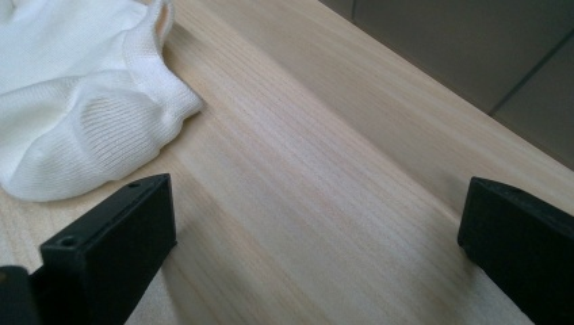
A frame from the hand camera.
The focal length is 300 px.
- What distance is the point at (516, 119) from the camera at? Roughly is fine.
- roughly 11 cm
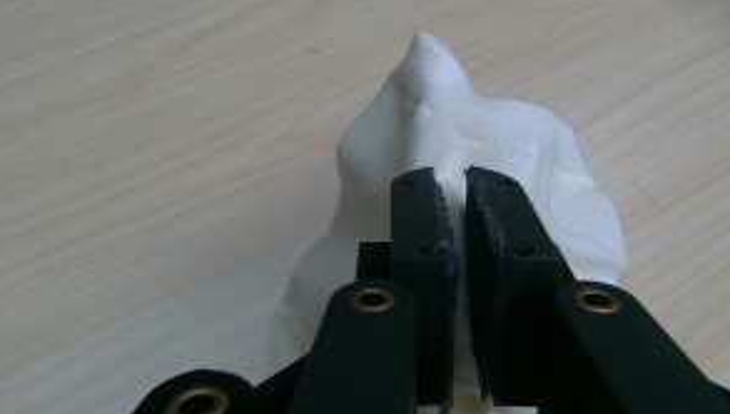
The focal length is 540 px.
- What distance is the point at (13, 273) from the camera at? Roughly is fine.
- roughly 19 cm
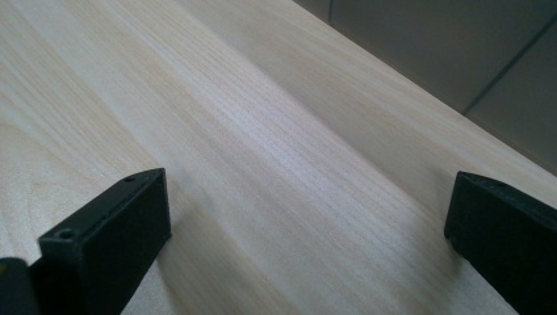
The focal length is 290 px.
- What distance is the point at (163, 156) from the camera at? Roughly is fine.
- roughly 11 cm
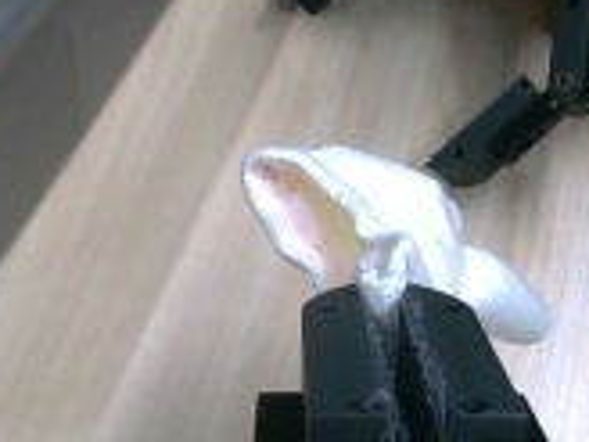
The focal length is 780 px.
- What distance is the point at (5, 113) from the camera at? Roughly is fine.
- roughly 20 cm
